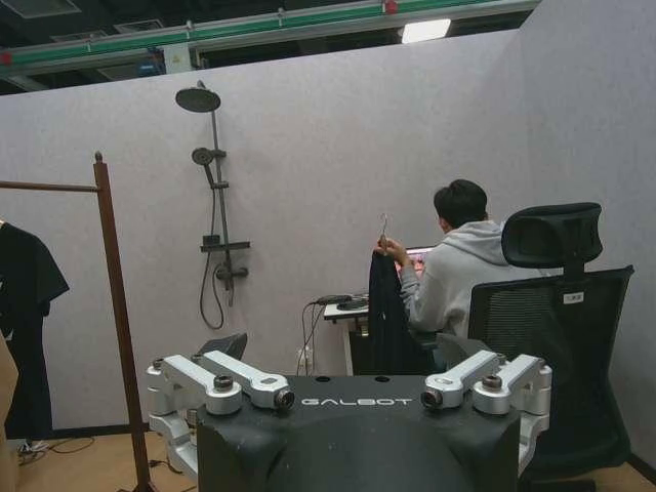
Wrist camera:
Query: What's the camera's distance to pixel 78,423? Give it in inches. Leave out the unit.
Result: 101.9
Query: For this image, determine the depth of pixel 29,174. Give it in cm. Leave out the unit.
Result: 252.6
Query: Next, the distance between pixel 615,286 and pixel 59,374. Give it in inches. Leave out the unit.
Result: 118.3
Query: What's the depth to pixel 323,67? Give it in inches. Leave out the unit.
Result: 94.6
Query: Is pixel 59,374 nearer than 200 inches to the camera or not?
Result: Yes.
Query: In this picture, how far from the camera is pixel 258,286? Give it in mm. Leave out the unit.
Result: 2486
